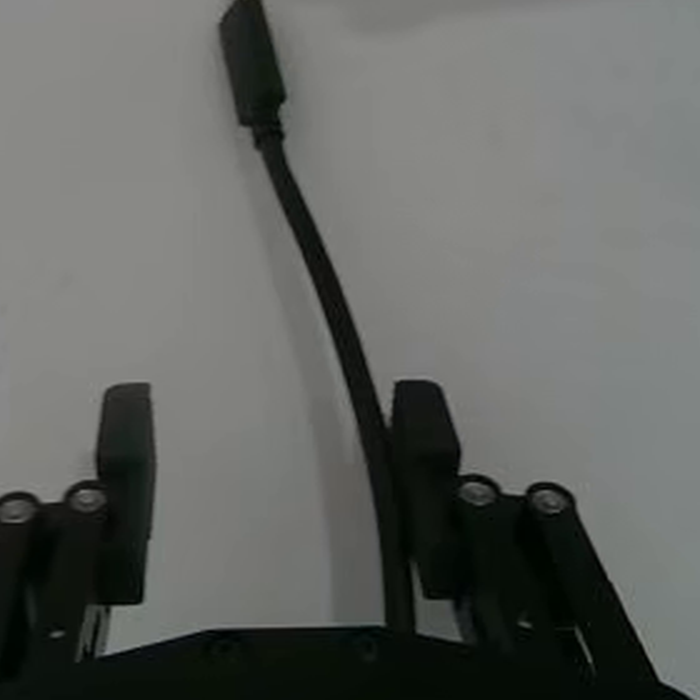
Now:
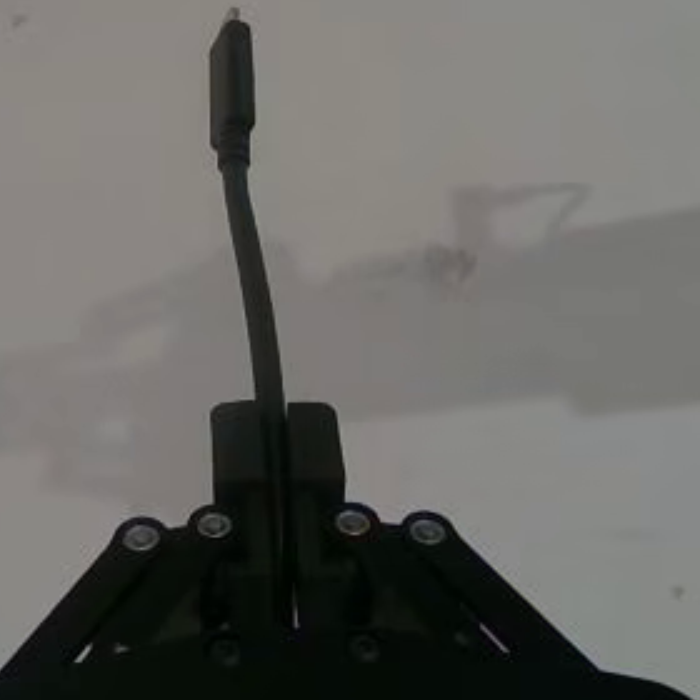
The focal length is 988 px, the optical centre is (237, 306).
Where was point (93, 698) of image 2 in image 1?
on the gripper
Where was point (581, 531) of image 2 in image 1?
out of view
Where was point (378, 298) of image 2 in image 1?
out of view
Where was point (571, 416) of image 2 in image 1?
out of view
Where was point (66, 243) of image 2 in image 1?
out of view
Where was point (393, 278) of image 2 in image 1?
out of view
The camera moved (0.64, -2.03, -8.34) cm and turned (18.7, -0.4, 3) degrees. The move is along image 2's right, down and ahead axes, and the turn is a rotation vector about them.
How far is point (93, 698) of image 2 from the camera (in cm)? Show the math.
Match in image 1: it moves with the camera, so can't triangulate
Estimated depth ≈ 10.7 cm
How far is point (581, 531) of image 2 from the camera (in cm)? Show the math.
Match in image 1: out of view, so can't triangulate
Estimated depth ≈ 25.0 cm
